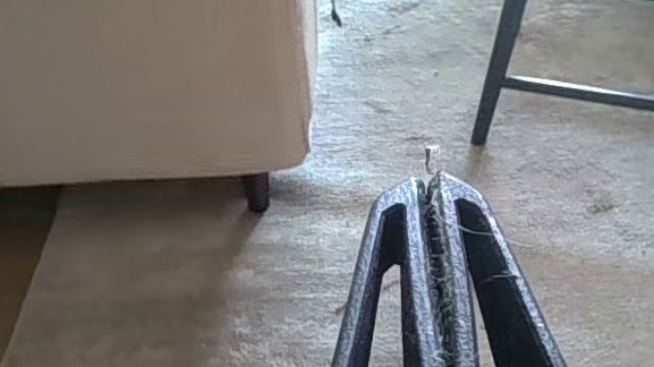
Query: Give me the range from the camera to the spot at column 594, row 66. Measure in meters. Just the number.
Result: 1.40
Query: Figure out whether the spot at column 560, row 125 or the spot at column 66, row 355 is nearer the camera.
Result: spot at column 66, row 355
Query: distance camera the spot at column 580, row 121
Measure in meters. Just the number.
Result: 1.29
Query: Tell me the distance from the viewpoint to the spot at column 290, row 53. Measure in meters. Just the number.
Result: 0.93
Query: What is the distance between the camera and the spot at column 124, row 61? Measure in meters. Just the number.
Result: 0.93
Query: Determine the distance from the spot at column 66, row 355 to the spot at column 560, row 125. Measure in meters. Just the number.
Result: 0.89
